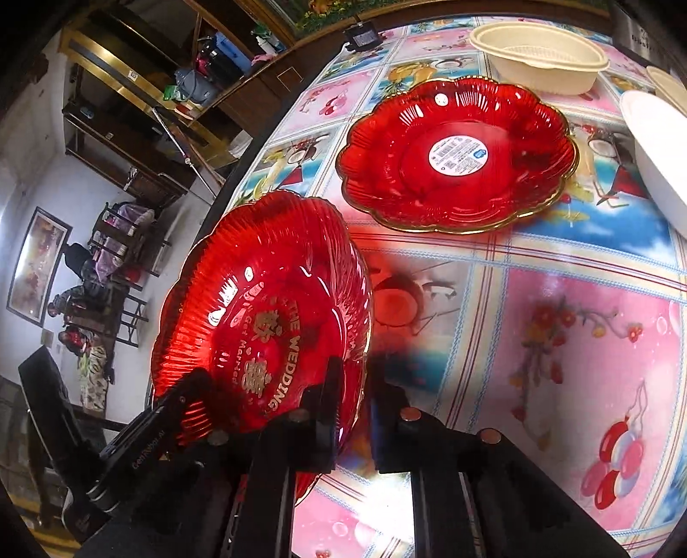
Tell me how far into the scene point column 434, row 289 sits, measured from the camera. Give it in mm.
Roughly 136mm from the viewpoint.

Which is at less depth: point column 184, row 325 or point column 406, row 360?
Point column 406, row 360, it seems.

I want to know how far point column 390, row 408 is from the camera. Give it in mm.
Estimated at 84mm.

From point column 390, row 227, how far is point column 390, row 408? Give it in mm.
Estimated: 88mm.

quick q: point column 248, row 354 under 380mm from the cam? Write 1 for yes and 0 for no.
1

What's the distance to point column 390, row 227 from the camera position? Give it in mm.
Maybe 132mm.

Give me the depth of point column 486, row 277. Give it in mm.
It's 124mm away.

